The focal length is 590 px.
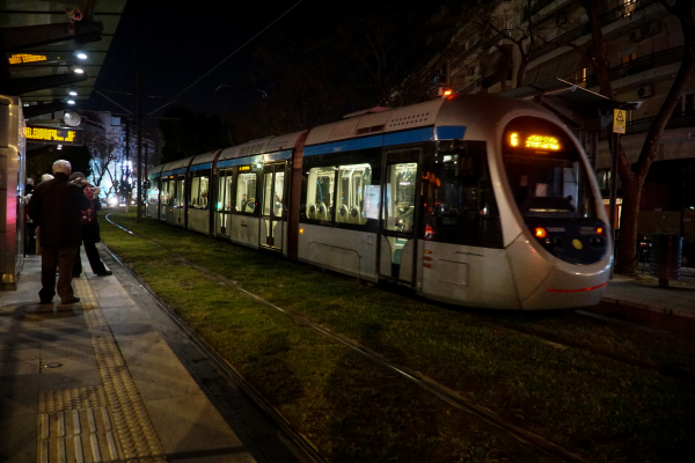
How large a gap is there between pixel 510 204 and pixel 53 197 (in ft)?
19.7

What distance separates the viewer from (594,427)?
4430 mm

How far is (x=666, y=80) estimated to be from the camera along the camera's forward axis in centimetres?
2398

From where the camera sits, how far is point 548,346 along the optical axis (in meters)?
6.80

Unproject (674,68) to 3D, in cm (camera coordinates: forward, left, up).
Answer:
(2286, -1265, 629)

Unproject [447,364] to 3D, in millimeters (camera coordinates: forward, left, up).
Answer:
(6004, -1017, -1346)

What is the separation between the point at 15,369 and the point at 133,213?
145ft

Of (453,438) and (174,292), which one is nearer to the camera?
(453,438)

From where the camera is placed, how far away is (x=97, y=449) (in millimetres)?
3879

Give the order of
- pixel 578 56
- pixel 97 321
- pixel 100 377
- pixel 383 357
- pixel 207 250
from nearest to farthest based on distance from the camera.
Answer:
pixel 100 377, pixel 383 357, pixel 97 321, pixel 207 250, pixel 578 56

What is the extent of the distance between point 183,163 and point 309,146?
13592 mm

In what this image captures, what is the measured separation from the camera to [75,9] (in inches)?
380

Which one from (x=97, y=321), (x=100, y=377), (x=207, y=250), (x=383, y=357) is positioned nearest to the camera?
(x=100, y=377)

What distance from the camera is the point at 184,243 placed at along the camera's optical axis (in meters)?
19.0

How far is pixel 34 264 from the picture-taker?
1255 cm

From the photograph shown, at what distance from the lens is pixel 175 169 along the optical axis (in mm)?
25922

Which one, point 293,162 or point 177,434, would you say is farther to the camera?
point 293,162

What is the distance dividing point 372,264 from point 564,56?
23.6 m

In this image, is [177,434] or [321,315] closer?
[177,434]

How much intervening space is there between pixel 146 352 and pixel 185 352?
401mm

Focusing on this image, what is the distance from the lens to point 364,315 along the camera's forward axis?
833cm

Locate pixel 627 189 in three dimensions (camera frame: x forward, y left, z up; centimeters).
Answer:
(1427, -675, 102)

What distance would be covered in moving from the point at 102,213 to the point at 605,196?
37.2 metres
